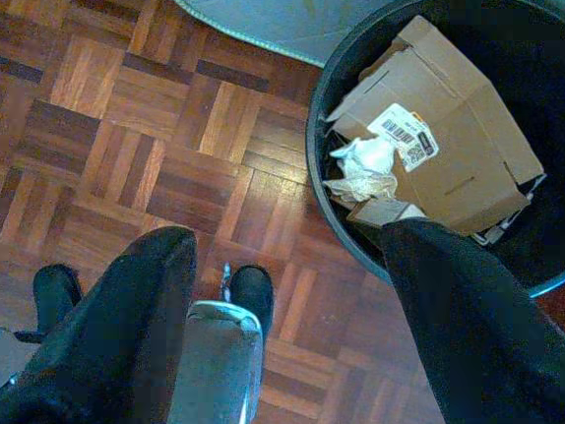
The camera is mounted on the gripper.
How far from the camera would you say the spot at (461, 127) is? Roughly is fine. Say it as you would aloud.
Forty-four centimetres
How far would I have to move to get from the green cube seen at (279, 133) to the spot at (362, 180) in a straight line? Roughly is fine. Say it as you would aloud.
Not in this picture
Would you say the spot at (294, 136) or the box seen at (450, 145) is farther from the camera?
The spot at (294, 136)
